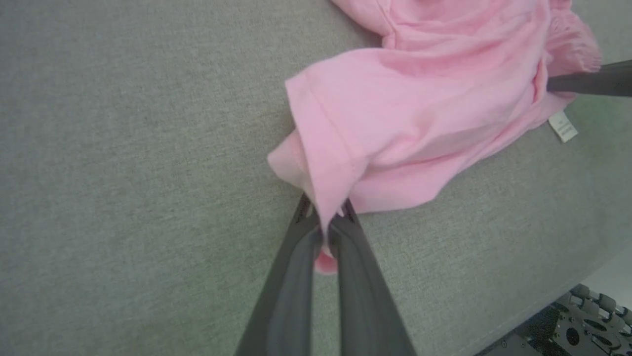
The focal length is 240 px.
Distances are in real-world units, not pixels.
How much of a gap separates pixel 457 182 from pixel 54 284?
0.249 meters

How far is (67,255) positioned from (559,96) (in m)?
0.353

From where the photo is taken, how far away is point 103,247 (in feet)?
0.410

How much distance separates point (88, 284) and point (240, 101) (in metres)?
0.129

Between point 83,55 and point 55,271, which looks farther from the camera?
point 83,55

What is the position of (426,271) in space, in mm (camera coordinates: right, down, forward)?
(71, 64, 153)

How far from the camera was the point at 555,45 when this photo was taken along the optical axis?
18.4 centimetres

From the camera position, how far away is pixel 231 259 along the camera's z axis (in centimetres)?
13.5

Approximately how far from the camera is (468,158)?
0.504 feet

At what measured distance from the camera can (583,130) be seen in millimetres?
207

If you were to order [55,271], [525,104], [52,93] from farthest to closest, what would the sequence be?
[525,104] → [52,93] → [55,271]

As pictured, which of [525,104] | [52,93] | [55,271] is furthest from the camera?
[525,104]

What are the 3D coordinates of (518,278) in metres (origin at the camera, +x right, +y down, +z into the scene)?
(0.137, 0.073, 0.158)

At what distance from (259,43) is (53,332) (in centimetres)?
20.4

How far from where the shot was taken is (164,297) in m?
0.124

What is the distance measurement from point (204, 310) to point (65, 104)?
0.488 feet

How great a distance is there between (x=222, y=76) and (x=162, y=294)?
0.133m

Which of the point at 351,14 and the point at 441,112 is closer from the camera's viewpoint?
the point at 441,112

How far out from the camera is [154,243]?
5.09 inches

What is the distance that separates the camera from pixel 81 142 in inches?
5.41

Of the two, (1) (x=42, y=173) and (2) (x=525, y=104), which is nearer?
(1) (x=42, y=173)

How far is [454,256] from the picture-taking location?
158mm

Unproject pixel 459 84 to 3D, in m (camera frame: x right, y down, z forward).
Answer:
(0.094, -0.055, 0.156)
